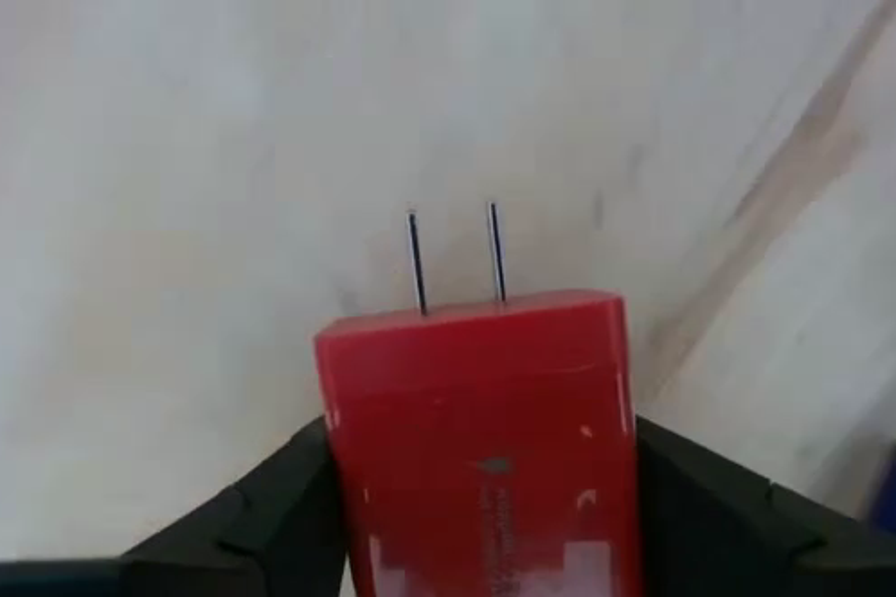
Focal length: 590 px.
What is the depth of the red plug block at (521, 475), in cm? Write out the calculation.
True size ≈ 4.1 cm
Edges: (344, 490), (636, 466)
Size in pixels = √((636 − 344)² + (490 − 466)²) = 293 px
Depth = focal length × true size ÷ size in pixels = 590 × 4.1 ÷ 293 = 8.3 cm
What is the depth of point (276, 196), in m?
0.125
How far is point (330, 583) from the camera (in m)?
0.086
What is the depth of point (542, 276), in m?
0.126
